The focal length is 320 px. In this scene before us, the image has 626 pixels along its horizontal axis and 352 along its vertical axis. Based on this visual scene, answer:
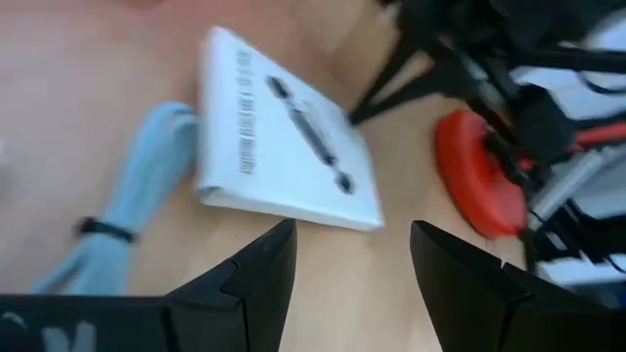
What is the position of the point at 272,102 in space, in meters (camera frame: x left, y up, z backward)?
(0.022, 0.040, -0.163)

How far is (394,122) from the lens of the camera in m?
0.287

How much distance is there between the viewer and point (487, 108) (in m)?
0.211

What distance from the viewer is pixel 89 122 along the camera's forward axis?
124 mm

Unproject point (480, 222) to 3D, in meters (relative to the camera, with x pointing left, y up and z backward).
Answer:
(-0.160, -0.042, -0.304)

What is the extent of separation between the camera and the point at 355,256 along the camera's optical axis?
0.631ft

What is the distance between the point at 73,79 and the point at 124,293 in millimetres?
87

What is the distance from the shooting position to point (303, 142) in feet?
0.557

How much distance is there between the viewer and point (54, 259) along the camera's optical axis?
0.333ft

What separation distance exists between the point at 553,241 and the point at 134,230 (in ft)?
2.130

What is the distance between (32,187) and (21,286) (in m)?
0.032

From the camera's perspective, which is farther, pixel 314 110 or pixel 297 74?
pixel 297 74

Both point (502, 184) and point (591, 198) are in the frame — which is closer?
point (502, 184)

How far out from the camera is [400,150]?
277 millimetres

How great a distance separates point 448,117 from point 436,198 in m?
0.107

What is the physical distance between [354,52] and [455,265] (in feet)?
0.831

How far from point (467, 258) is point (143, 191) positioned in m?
0.108

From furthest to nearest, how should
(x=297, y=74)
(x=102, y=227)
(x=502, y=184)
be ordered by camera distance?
(x=502, y=184) > (x=297, y=74) > (x=102, y=227)

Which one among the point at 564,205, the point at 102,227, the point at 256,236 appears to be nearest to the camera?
the point at 102,227

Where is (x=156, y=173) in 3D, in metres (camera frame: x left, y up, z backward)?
(0.060, 0.002, -0.119)

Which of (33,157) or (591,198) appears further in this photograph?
(591,198)

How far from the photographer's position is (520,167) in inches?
12.25

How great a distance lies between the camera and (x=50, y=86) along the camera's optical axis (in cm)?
11.9
